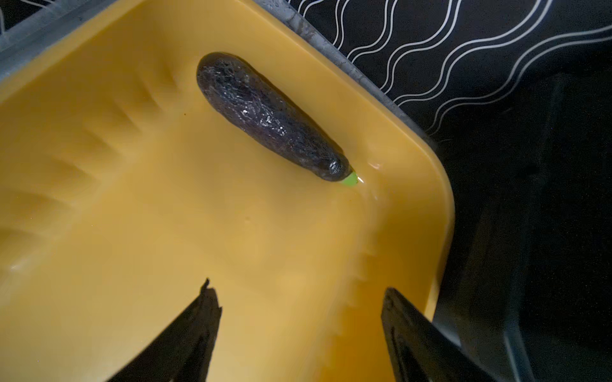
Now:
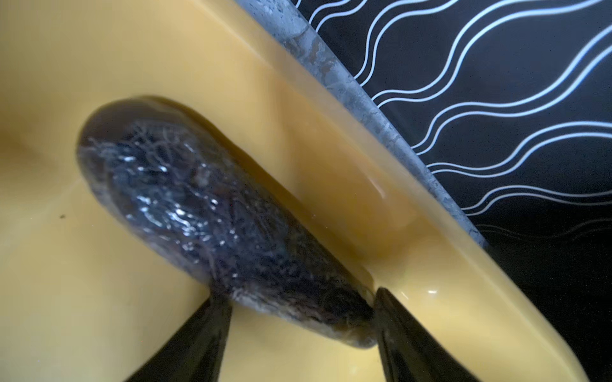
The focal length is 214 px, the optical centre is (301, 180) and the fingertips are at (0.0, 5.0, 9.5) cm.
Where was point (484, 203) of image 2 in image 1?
[436, 120]
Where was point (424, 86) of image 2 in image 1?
[376, 40]
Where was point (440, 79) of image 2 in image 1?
[384, 33]
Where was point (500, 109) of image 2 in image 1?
[423, 44]
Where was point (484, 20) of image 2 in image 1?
out of view
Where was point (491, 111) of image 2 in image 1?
[418, 47]
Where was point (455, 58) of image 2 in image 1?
[388, 16]
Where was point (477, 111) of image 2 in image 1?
[410, 50]
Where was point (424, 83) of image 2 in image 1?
[376, 38]
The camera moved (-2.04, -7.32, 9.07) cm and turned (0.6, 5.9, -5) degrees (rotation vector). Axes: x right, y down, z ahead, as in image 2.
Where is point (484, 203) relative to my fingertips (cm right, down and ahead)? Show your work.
Match in image 1: (436, 120)
Lens distortion: small
Corrected for the turn = (436, 120) rotated by (-0.6, -5.9, 5) degrees = (411, 136)
Parallax in x = 411 − 484 = -73 px
Pixels from centre = 411 − 301 = 110 px
Depth = (focal length × move right − pixels from centre × move ahead) / parallax = (214 × (-2.04) − 110 × 9.07) / (-73) = (-436.56 − 997.7) / (-73) = -1434.26 / (-73) = 19.6 cm
Right of the camera = (x − centre x) × depth / focal length = (484 − 301) × 19.6 / 214 = 16.8 cm
Down from the camera = (y − centre y) × depth / focal length = (203 − 180) × 19.6 / 214 = 2.1 cm
From the fingertips = (right, down, depth) − fingertips = (16.8, 2.1, 19.6) − (0.0, 5.0, 9.5) = (16.8, -2.9, 10.1) cm
Would the fingertips close on that exact spot? no
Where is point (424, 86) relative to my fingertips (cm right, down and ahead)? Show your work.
Match in image 1: (376, 40)
Lens distortion: small
Corrected for the turn = (376, 40) rotated by (-0.6, -5.9, 5) degrees = (363, 53)
Parallax in x = 363 − 424 = -61 px
Pixels from centre = 363 − 301 = 62 px
Depth = (focal length × move right − pixels from centre × move ahead) / parallax = (214 × (-2.04) − 62 × 9.07) / (-61) = (-436.56 − 562.34) / (-61) = -998.9 / (-61) = 16.4 cm
Right of the camera ≈ 9.5 cm
Down from the camera ≈ -6.8 cm
From the fingertips = (right, down, depth) − fingertips = (9.5, -6.8, 16.4) − (0.0, 5.0, 9.5) = (9.5, -11.8, 6.9) cm
Would the fingertips close on that exact spot? no
